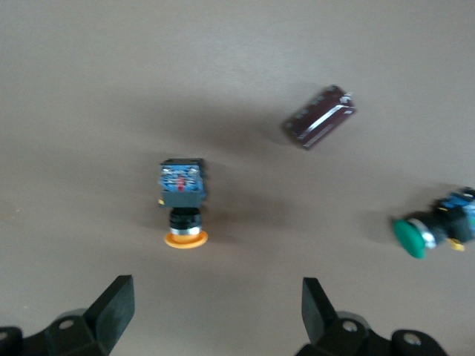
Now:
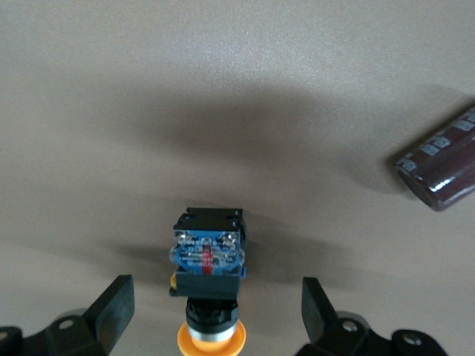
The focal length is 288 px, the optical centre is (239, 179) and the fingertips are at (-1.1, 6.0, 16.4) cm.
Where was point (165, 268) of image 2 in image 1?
[156, 199]
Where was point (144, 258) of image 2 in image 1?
[140, 193]
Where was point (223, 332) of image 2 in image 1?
[192, 228]
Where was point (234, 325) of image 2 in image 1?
[199, 227]
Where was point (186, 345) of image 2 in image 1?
[169, 240]
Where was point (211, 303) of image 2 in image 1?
[184, 211]
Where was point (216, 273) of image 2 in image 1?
[186, 191]
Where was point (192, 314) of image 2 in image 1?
[172, 219]
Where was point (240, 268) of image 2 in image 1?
[200, 189]
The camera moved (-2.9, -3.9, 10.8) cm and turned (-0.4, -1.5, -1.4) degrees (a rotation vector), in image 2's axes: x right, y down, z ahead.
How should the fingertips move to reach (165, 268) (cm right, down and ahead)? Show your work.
Same point in image 1: (156, 199)
Lens distortion: small
With the camera's turn undone = (156, 199) rotated by (0.4, 1.5, 1.4) degrees = (164, 195)
Parallax in y = 195 - 268 = -73 px
Pixels from centre = 195 - 179 = 16 px
Depth = (focal length · move down - pixels from centre · move ahead) / parallax = (288 · (-3.9) - 16 · 10.8) / (-73) = (-1123.2 - 172.8) / (-73) = -1296 / (-73) = 17.8 cm
Right of the camera = (x - centre x) · depth / focal length = (165 - 239) · 17.8 / 288 = -4.6 cm
Down from the camera = (y - centre y) · depth / focal length = (268 - 179) · 17.8 / 288 = 5.5 cm
Offset = (right, down, depth) - fingertips = (-4.6, 5.5, 17.8) - (-1.1, 6.0, 16.4) = (-3.5, -0.5, 1.4) cm
Between the fingers? maybe
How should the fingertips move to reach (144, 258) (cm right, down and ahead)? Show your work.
Same point in image 1: (140, 193)
Lens distortion: small
With the camera's turn undone = (140, 193) rotated by (0.4, 1.5, 1.4) degrees = (148, 189)
Parallax in y = 189 - 258 = -69 px
Pixels from centre = 189 - 179 = 10 px
Depth = (focal length · move down - pixels from centre · move ahead) / parallax = (288 · (-3.9) - 10 · 10.8) / (-69) = (-1123.2 - 108) / (-69) = -1231.2 / (-69) = 17.8 cm
Right of the camera = (x - centre x) · depth / focal length = (144 - 239) · 17.8 / 288 = -5.9 cm
Down from the camera = (y - centre y) · depth / focal length = (258 - 179) · 17.8 / 288 = 4.9 cm
Offset = (right, down, depth) - fingertips = (-5.9, 4.9, 17.8) - (-1.1, 6.0, 16.4) = (-4.8, -1.1, 1.4) cm
Between the fingers? no
